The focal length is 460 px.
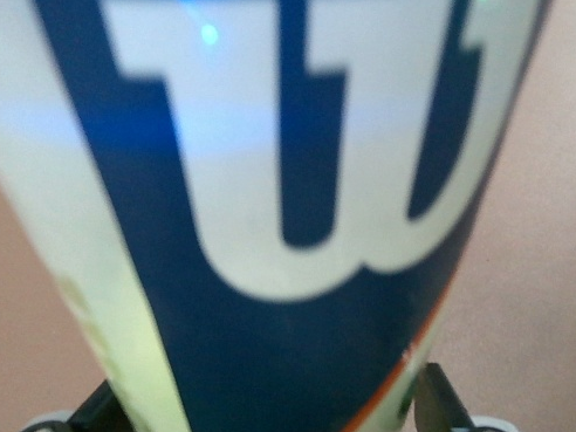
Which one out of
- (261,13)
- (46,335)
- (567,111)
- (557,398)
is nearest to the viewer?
(261,13)

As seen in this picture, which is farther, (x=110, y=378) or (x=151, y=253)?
(x=110, y=378)

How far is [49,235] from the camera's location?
7.5 centimetres

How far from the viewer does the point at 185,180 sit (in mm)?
64

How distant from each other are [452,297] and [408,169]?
19.0cm

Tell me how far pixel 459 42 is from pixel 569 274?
0.779 feet

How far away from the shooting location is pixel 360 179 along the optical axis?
67 millimetres

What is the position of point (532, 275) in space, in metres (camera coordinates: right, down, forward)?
(0.138, 0.034, 0.248)

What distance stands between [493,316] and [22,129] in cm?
22.9

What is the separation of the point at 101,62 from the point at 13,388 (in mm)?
211

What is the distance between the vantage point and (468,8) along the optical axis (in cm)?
5.9

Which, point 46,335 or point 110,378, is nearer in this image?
point 110,378

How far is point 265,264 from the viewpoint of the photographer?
0.232 ft

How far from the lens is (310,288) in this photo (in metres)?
0.07

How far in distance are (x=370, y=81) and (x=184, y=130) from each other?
1.01 inches

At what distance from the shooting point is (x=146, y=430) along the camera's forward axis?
103 millimetres

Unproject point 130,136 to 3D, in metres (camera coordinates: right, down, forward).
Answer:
(-0.021, -0.011, 0.062)

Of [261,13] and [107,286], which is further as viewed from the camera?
[107,286]

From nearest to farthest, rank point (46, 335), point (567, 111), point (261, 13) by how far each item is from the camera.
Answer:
1. point (261, 13)
2. point (46, 335)
3. point (567, 111)

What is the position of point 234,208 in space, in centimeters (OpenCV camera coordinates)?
(-0.8, -0.1, 6.6)

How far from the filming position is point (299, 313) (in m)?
0.08

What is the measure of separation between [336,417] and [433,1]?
79mm

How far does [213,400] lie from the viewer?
8.6cm
